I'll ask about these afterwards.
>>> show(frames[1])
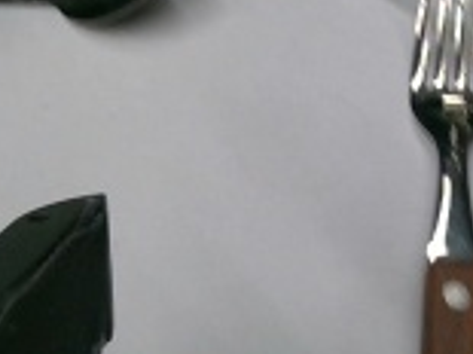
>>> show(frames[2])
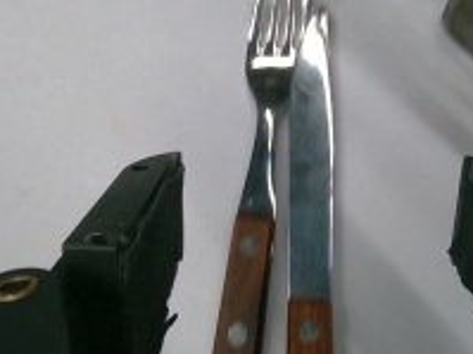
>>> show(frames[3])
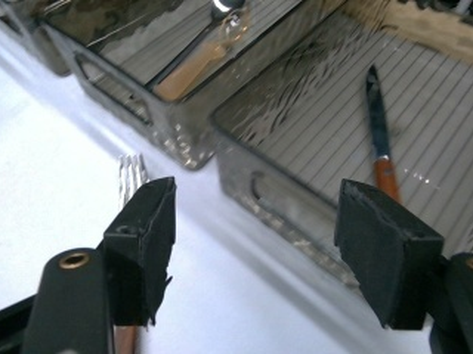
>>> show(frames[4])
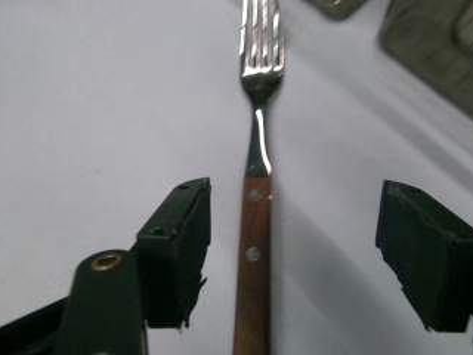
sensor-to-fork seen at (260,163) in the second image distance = 17.7 centimeters
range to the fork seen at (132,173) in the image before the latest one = 24.7 centimeters
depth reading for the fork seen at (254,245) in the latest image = 14.0 centimeters
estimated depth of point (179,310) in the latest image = 7.3 centimeters
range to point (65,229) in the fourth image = 16.8 centimeters
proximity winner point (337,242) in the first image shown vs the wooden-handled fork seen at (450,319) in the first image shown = The wooden-handled fork seen at (450,319) in the first image shown
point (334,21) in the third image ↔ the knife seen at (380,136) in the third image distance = 9.6 centimeters
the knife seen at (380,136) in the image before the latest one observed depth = 24.9 centimeters
